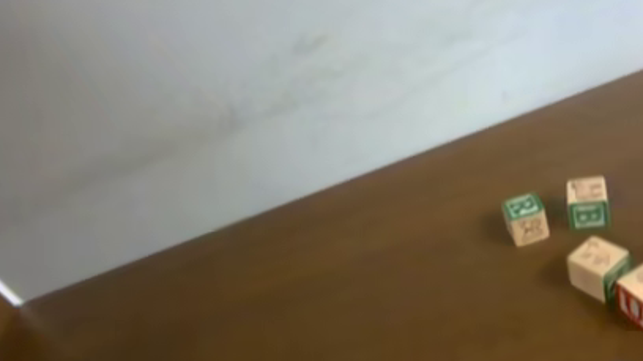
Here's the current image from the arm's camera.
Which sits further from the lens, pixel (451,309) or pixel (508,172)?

pixel (508,172)

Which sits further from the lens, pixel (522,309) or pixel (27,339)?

pixel (27,339)

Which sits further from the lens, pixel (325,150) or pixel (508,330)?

pixel (325,150)

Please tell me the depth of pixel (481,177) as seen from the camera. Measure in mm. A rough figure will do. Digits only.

535

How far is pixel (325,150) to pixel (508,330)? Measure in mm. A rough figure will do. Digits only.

319

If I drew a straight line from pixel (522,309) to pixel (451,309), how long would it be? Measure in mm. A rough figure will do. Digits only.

56

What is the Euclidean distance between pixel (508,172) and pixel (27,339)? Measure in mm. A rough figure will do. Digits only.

607

